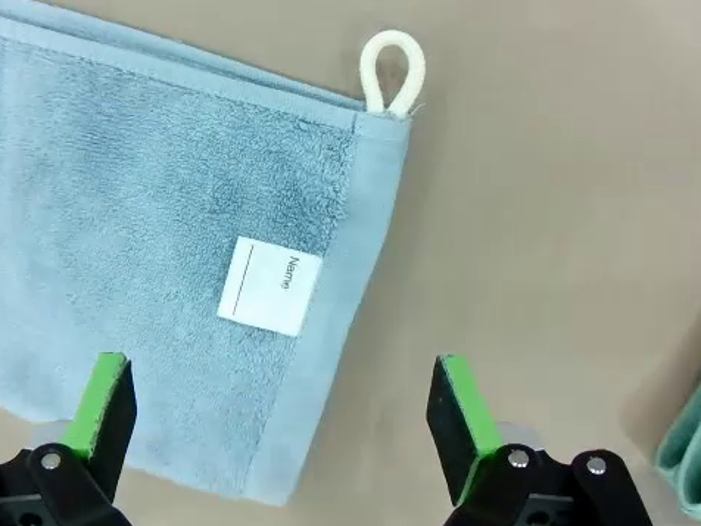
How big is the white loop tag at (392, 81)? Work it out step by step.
Real size: about 3.1 cm
Edges: (392, 30), (392, 114)
Apparent size = 114 - 30 = 84 px
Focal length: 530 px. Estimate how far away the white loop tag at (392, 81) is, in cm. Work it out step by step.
Distance = focal length * real size / apparent size = 530 * 3.1 / 84 = 19.6 cm
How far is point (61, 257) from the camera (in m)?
0.199
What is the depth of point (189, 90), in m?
0.189
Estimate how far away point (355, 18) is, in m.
0.186
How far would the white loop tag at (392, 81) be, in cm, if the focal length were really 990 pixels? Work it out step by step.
Distance = focal length * real size / apparent size = 990 * 3.1 / 84 = 36.5 cm
